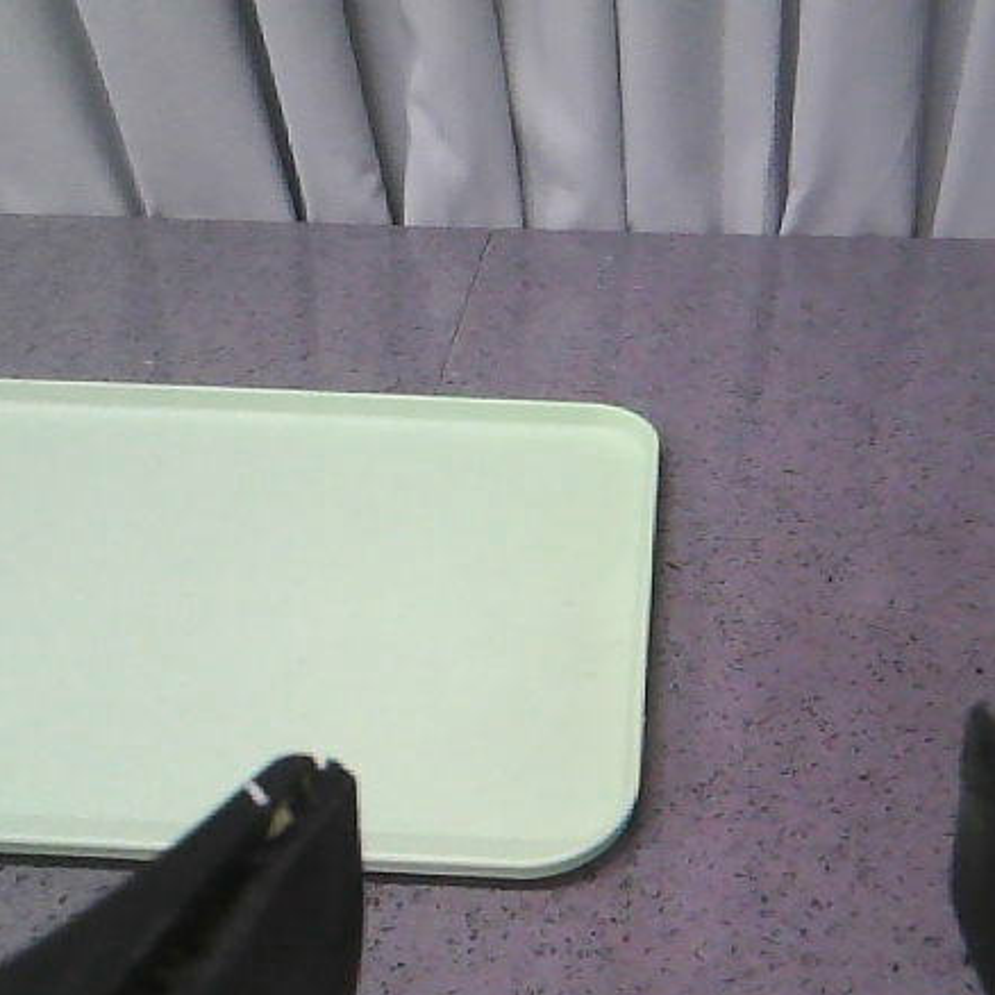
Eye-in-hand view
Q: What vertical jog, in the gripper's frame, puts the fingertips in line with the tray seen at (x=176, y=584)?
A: Down by 108 millimetres
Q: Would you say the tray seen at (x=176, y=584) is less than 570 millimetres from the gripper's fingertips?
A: Yep
